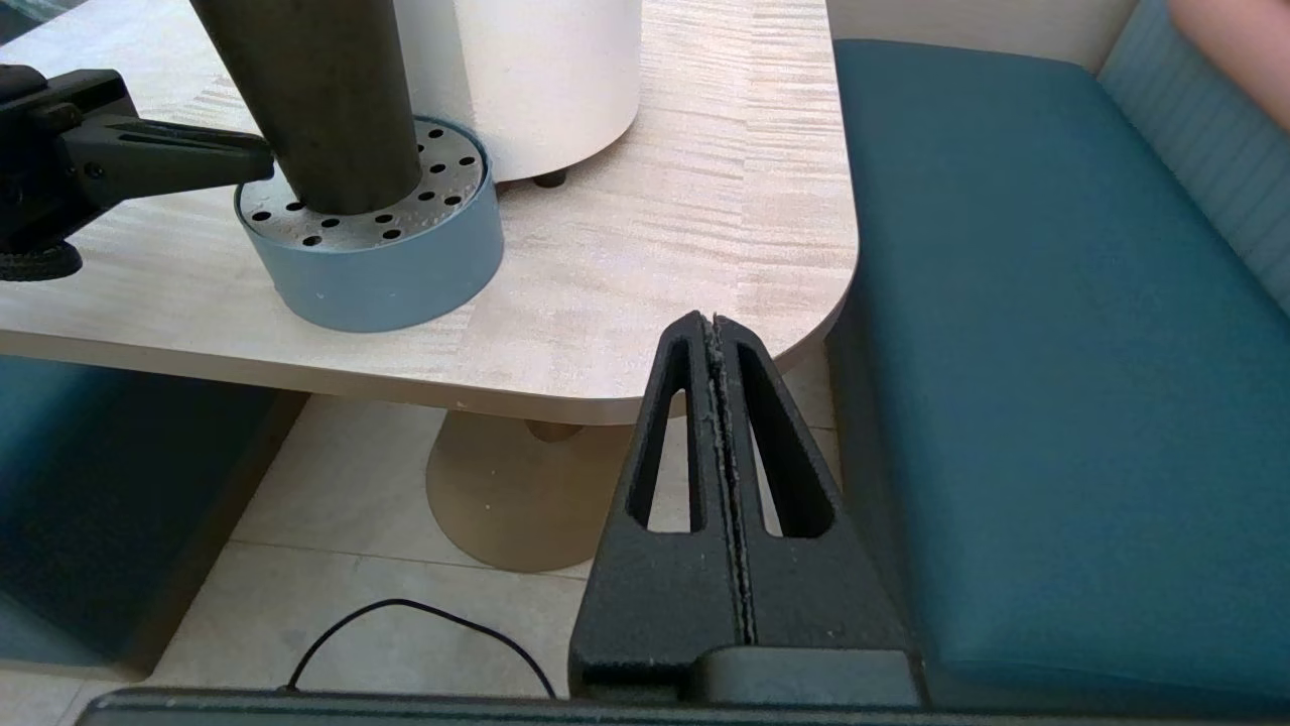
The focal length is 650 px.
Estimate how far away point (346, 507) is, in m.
1.084
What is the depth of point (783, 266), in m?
0.363
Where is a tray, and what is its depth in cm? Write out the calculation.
Pixel: (392, 272)
Opposite edges: (271, 278), (495, 189)
Size in the image = √((495 - 271)² + (278 - 189)²) = 241 px
Actual size ≈ 11.4 cm
Distance = focal length × actual size / size in the image = 650 × 11.4 / 241 = 30.7 cm
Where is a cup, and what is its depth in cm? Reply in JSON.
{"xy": [313, 100], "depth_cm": 26.0}
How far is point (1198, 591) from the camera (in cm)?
56.4
